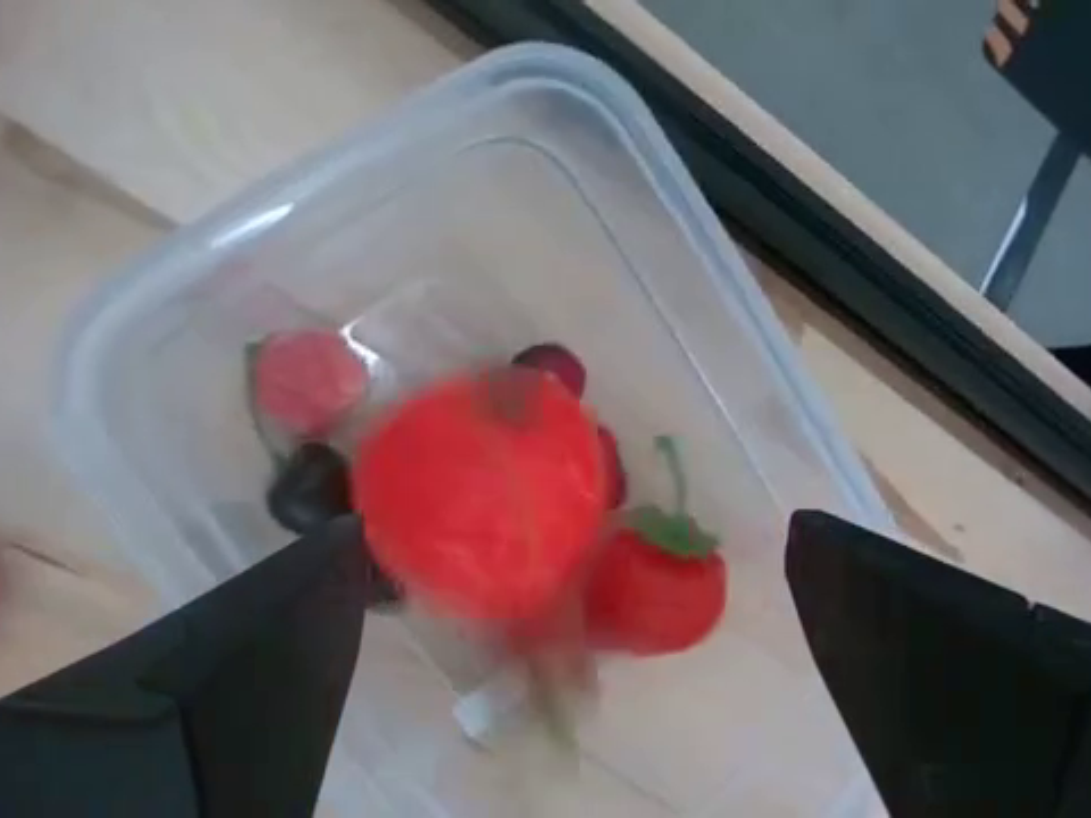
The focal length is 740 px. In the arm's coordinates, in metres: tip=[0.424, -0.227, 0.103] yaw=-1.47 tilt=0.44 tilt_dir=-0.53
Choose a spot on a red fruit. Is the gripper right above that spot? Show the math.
Red fruit: at (480, 501)
Spot straight below the gripper: (494, 496)
Gap right in the picture ≈ -0.003 m
Gap up in the picture ≈ -0.001 m
Picture right, in the arm's axes = (cos(yaw), sin(yaw)) = (cos(-1.47), sin(-1.47)) = (0.101, -0.995)
Picture up, in the arm's axes = (-sin(yaw), cos(yaw)) = (0.995, 0.101)
Move = gap right × picture right + gap up × picture up = -0.003 × (0.101, -0.995) + (-0.001) × (0.995, 0.101) = (-0.001, 0.003) m
Target = tip + move = (0.424, -0.227) + (-0.001, 0.003) = (0.423, -0.224) m
Distance to move = √((-0.001)² + 0.003²) = 0.003 m
Lined up (within 0.02 m)? 0.003 < 0.02, so yes
